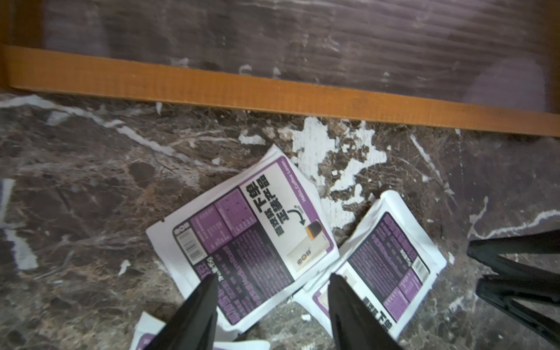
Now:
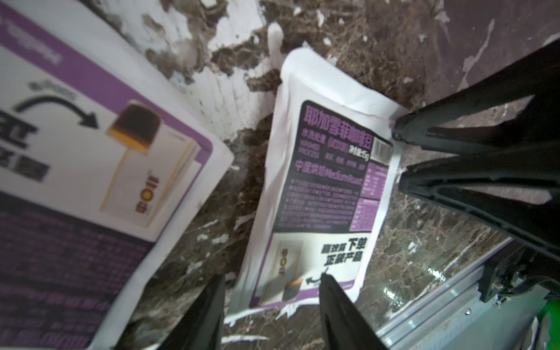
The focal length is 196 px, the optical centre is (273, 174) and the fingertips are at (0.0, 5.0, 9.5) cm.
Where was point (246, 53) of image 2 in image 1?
[344, 194]
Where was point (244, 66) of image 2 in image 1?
[342, 199]
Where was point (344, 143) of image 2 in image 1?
[398, 244]
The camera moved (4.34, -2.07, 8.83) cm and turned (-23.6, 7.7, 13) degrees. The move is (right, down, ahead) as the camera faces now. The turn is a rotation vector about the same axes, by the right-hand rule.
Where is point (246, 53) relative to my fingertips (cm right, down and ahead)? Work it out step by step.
Same point in image 1: (344, 194)
Lens distortion: small
With the camera's turn undone = (344, 194) rotated by (23.6, -7.7, -13) degrees = (312, 98)
Shift in x = 312 - 246 = 66 px
Pixels from centre = 312 - 273 = 39 px
Depth = (focal length * move right - pixels from centre * move ahead) / shift = (196 * 4.34 - 39 * 8.83) / 66 = (850.64 - 344.37) / 66 = 506.27 / 66 = 7.7 cm
Right of the camera ≈ -1.1 cm
Down from the camera ≈ -4.4 cm
Offset = (right, down, depth) - fingertips = (-1.1, -4.4, 7.7) - (0.0, 5.0, 9.5) = (-1.1, -9.4, -1.8) cm
Between the fingers? no
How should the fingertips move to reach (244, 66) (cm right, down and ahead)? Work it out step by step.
Same point in image 1: (342, 199)
Lens distortion: small
With the camera's turn undone = (342, 199) rotated by (23.6, -7.7, -13) degrees = (311, 104)
Shift in x = 311 - 244 = 67 px
Pixels from centre = 311 - 273 = 38 px
Depth = (focal length * move right - pixels from centre * move ahead) / shift = (196 * 4.34 - 38 * 8.83) / 67 = (850.64 - 335.54) / 67 = 515.1 / 67 = 7.7 cm
Right of the camera ≈ -1.1 cm
Down from the camera ≈ -4.0 cm
Offset = (right, down, depth) - fingertips = (-1.1, -4.0, 7.7) - (0.0, 5.0, 9.5) = (-1.1, -9.0, -1.8) cm
Between the fingers? no
